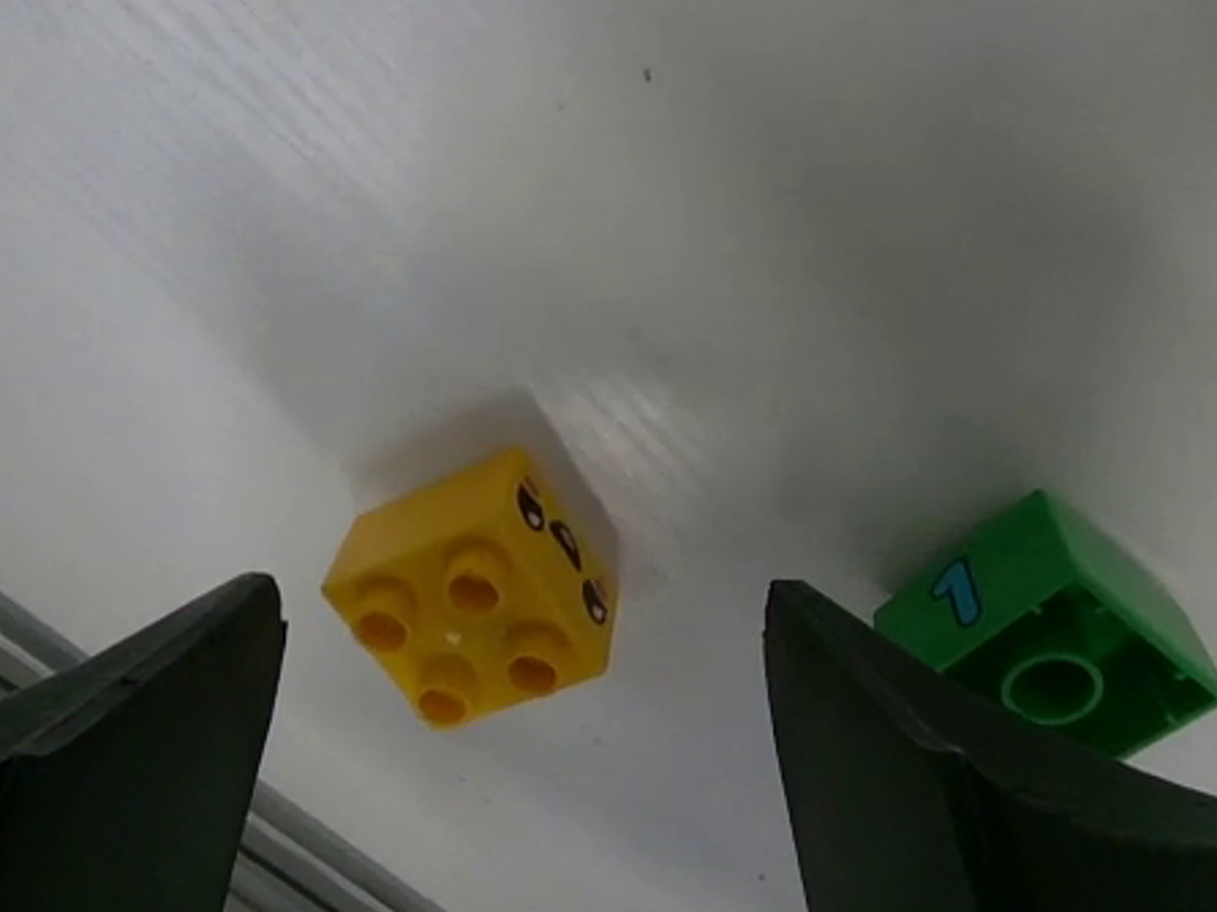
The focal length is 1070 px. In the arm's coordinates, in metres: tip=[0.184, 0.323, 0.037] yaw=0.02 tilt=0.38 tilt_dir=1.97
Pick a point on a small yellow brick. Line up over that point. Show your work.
Small yellow brick: pixel (466, 581)
Where the gripper would land: (520, 594)
Offset right in the image: about -0.008 m
Offset up in the image: about 0.001 m
Image right, in the arm's axes = (cos(yaw), sin(yaw)) = (cos(0.02), sin(0.02)) = (1.000, 0.020)
Image up, in the arm's axes = (-sin(yaw), cos(yaw)) = (-0.020, 1.000)
Move = offset right * image right + offset up * image up = -0.008 * (1.000, 0.020) + 0.001 * (-0.020, 1.000) = (-0.008, 0.001) m
Target = tip + move = (0.184, 0.323) + (-0.008, 0.001) = (0.176, 0.324) m
Length of the move = sqrt((-0.008)^2 + 0.001^2) = 0.008 m
Lined up before moving (within 0.02 m)? 0.008 < 0.02, so yes
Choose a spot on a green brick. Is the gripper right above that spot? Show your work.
Green brick: pixel (1035, 613)
Where the gripper would land: (520, 594)
Offset right in the image: about 0.069 m
Offset up in the image: about 0.003 m
Image right, in the arm's axes = (cos(yaw), sin(yaw)) = (cos(0.02), sin(0.02)) = (1.000, 0.020)
Image up, in the arm's axes = (-sin(yaw), cos(yaw)) = (-0.020, 1.000)
Move = offset right * image right + offset up * image up = 0.069 * (1.000, 0.020) + 0.003 * (-0.020, 1.000) = (0.069, 0.004) m
Target = tip + move = (0.184, 0.323) + (0.069, 0.004) = (0.253, 0.327) m
Length of the move = sqrt(0.069^2 + 0.004^2) = 0.069 m
Lined up (within 0.02 m)? 0.069 >= 0.02, so no
